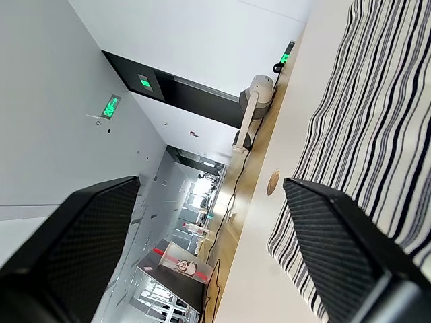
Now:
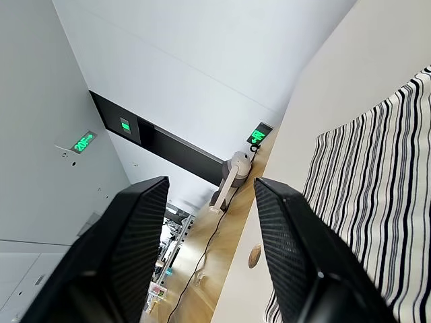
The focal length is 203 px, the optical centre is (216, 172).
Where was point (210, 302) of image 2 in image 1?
[236, 235]
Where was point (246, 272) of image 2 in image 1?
[264, 201]
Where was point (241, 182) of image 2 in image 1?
[263, 112]
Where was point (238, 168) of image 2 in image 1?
[257, 94]
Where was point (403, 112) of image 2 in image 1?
out of view
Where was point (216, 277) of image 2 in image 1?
[241, 213]
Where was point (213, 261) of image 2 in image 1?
[239, 199]
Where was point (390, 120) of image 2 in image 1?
out of view
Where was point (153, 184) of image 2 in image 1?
on the gripper
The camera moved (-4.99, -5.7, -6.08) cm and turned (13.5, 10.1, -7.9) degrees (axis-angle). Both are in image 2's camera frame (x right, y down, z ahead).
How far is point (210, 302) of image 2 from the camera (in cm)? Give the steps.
In image 1: (236, 235)
Lens distortion: small
With the camera's turn undone = (236, 235) rotated by (-13.5, -10.1, 7.9) degrees = (187, 293)
Parallax in x = 187 - 210 = -23 px
Pixels from centre = 187 - 216 = -29 px
Depth = (focal length × move right - pixels from centre × move ahead) / parallax = (203 × (-4.99) - (-29) × (-6.08)) / (-23) = (-1012.97 - 176.32) / (-23) = -1189.29 / (-23) = 51.7 cm
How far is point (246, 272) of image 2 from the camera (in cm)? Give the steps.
In image 1: (264, 201)
Lens distortion: small
With the camera's turn undone = (264, 201) rotated by (-13.5, -10.1, 7.9) degrees = (221, 255)
Parallax in x = 221 - 246 = -25 px
Pixels from centre = 221 - 216 = 5 px
Depth = (focal length × move right - pixels from centre × move ahead) / parallax = (203 × (-4.99) - 5 × (-6.08)) / (-25) = (-1012.97 - (-30.4)) / (-25) = -982.57 / (-25) = 39.3 cm
